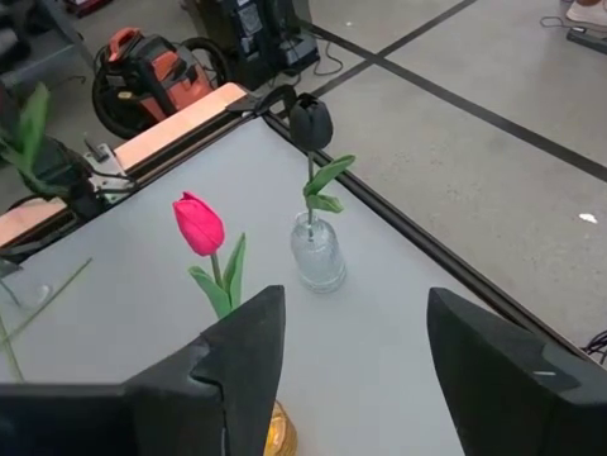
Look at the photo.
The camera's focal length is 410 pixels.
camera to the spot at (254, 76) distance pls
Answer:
Somewhere near 241.3 centimetres.
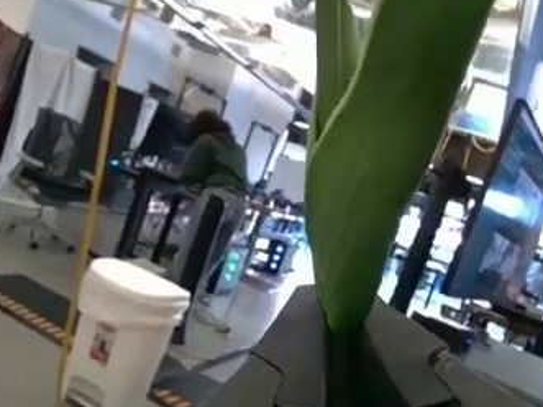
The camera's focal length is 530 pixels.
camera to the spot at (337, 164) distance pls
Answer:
Somewhere near 6.7 centimetres.
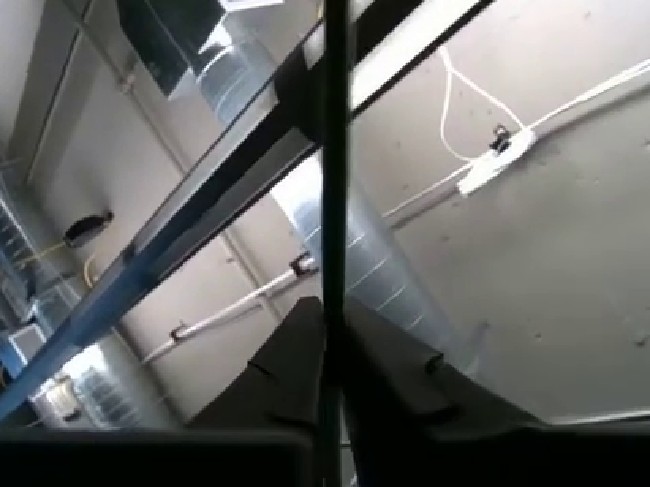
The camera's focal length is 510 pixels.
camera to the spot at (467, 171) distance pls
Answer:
Somewhere near 192.1 centimetres.
